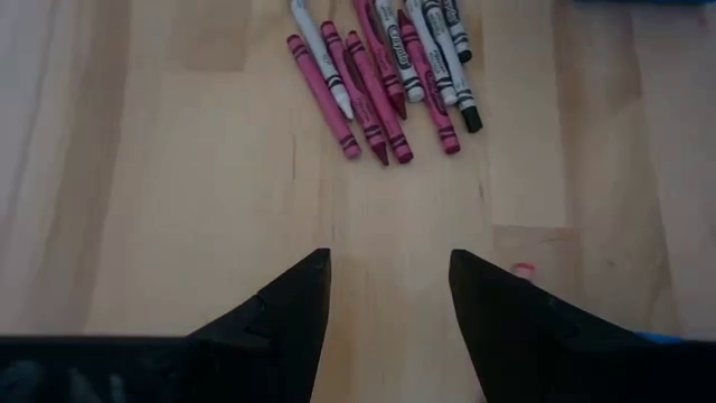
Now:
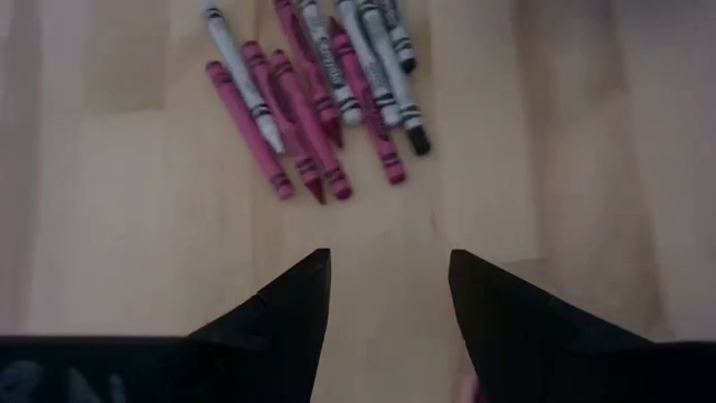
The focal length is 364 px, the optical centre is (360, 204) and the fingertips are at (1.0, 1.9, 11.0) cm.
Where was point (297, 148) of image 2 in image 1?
[365, 115]
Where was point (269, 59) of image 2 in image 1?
[345, 38]
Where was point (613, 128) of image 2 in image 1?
[631, 127]
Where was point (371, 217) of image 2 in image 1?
[428, 181]
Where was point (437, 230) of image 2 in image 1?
[483, 199]
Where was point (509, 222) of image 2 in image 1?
[544, 196]
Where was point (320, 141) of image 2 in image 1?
[387, 111]
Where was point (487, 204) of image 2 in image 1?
[526, 179]
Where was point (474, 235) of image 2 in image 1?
[515, 206]
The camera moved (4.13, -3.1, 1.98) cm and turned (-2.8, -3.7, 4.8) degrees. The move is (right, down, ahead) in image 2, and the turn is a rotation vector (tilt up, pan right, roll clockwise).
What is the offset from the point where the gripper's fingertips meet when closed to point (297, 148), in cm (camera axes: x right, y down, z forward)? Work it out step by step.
Same point in image 1: (365, 115)
Lens distortion: small
With the camera's turn undone = (365, 115) rotated by (2.8, 3.7, -4.8) degrees = (380, 95)
Parallax in x = 380 - 297 = 83 px
Pixels from centre = 380 - 360 = 20 px
Depth = (focal length × move right - pixels from centre × move ahead) / parallax = (364 × 4.13 - 20 × 1.98) / 83 = (1503.32 - 39.6) / 83 = 1463.72 / 83 = 17.6 cm
Right of the camera = (x - centre x) × depth / focal length = (297 - 360) × 17.6 / 364 = -3.0 cm
Down from the camera = (y - centre y) × depth / focal length = (148 - 204) × 17.6 / 364 = -2.7 cm
From the fingertips = (right, down, depth) - fingertips = (-3.0, -2.7, 17.6) - (1.0, 1.9, 11.0) = (-4.0, -4.6, 6.6) cm
Is that point where the fingertips would close? no
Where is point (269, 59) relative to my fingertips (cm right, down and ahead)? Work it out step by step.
Same point in image 1: (345, 38)
Lens distortion: small
With the camera's turn undone = (345, 38) rotated by (2.8, 3.7, -4.8) degrees = (354, 17)
Parallax in x = 354 - 269 = 85 px
Pixels from centre = 354 - 360 = -6 px
Depth = (focal length × move right - pixels from centre × move ahead) / parallax = (364 × 4.13 - (-6) × 1.98) / 85 = (1503.32 - (-11.88)) / 85 = 1515.2 / 85 = 17.8 cm
Right of the camera = (x - centre x) × depth / focal length = (269 - 360) × 17.8 / 364 = -4.5 cm
Down from the camera = (y - centre y) × depth / focal length = (59 - 204) × 17.8 / 364 = -7.1 cm
From the fingertips = (right, down, depth) - fingertips = (-4.5, -7.1, 17.8) - (1.0, 1.9, 11.0) = (-5.5, -9.0, 6.8) cm
Is that point where the fingertips would close? no
